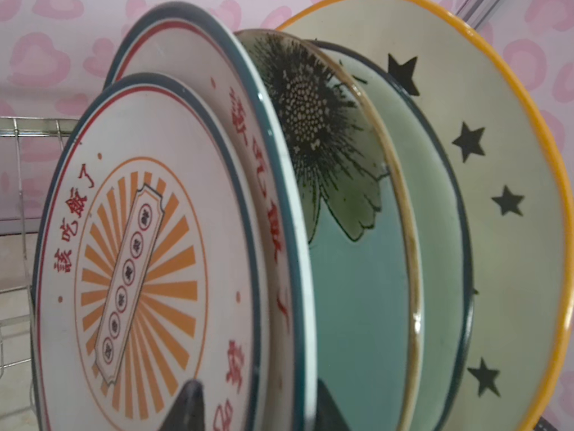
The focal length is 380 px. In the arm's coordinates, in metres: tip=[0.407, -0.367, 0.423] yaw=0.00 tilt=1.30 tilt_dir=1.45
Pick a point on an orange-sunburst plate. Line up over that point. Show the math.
Orange-sunburst plate: at (134, 257)
Going straight down, the gripper lands at: (247, 404)
Error right in the picture: about -0.032 m
Error up in the picture: about 0.059 m
Picture right, in the arm's axes = (cos(yaw), sin(yaw)) = (cos(0.00), sin(0.00)) = (1.000, 0.000)
Picture up, in the arm's axes = (-sin(yaw), cos(yaw)) = (0.000, 1.000)
Move = error right * picture right + error up * picture up = -0.032 * (1.000, 0.000) + 0.059 * (0.000, 1.000) = (-0.032, 0.059) m
Target = tip + move = (0.407, -0.367) + (-0.032, 0.059) = (0.375, -0.308) m
Length of the move = sqrt((-0.032)^2 + 0.059^2) = 0.067 m
Lined up to begin with (within 0.02 m)? 0.067 >= 0.02, so no
